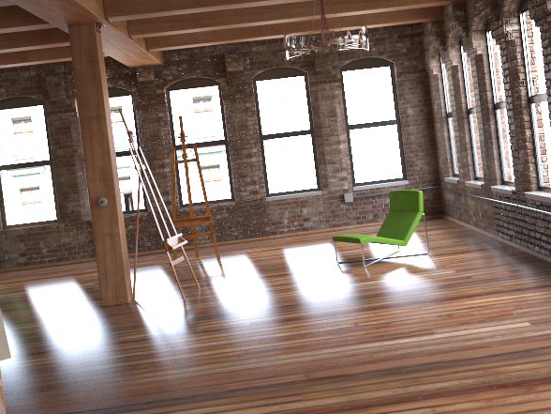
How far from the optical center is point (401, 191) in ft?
33.7

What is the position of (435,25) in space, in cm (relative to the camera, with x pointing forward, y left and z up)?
(1200, -236, 267)

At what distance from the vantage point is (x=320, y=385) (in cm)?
526

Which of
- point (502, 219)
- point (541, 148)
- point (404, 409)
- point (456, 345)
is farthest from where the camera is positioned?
point (502, 219)

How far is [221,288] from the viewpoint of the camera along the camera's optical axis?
950 centimetres

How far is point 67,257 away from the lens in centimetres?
1414

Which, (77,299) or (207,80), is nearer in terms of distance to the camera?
(77,299)

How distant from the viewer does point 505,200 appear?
9.96m

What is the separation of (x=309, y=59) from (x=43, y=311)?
4.16 m

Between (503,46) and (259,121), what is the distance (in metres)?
5.72

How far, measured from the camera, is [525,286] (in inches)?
291

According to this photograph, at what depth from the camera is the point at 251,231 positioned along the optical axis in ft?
46.3

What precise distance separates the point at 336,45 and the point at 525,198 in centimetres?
317

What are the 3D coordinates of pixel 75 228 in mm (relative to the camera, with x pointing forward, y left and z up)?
(14112, 3313, -347)

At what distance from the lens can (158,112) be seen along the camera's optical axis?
1396 centimetres

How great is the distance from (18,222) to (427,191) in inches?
272

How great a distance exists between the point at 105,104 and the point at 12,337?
2630 millimetres

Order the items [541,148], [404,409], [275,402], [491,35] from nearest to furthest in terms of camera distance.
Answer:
[404,409]
[275,402]
[541,148]
[491,35]

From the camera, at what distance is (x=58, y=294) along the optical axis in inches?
421

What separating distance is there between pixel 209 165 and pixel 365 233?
9.82ft

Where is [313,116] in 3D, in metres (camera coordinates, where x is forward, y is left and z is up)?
(14.04, -0.65, 1.53)

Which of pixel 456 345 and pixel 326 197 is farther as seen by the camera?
pixel 326 197

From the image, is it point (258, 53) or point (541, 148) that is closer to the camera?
point (541, 148)
